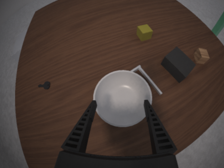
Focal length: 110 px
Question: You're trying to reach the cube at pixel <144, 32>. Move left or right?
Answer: Right for the cube at pixel <144, 32>.

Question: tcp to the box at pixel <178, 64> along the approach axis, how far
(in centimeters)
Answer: 7.8 centimeters forward.

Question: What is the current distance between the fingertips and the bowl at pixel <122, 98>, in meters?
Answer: I estimate 0.058 meters.

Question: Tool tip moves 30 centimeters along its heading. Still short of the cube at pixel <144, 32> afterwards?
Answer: No.

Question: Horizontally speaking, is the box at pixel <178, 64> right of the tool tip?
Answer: Yes.

